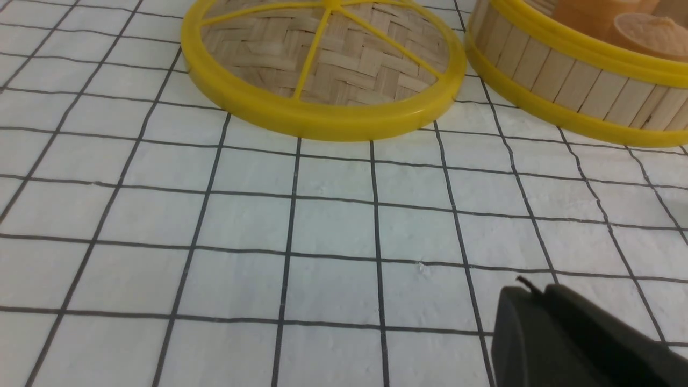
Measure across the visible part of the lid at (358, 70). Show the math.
Real size ≈ 20.3 cm
Endpoints: (188, 70), (465, 70)
Apparent size = 465 - 188 = 277 px
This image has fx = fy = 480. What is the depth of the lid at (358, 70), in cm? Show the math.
Distance from the camera = focal length * real size / apparent size = 480 * 20.3 / 277 = 35.2 cm
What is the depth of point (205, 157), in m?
0.293
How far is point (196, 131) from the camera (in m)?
0.308
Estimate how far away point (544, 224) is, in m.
0.291
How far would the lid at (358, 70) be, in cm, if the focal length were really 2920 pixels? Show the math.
Distance from the camera = focal length * real size / apparent size = 2920 * 20.3 / 277 = 214.0 cm
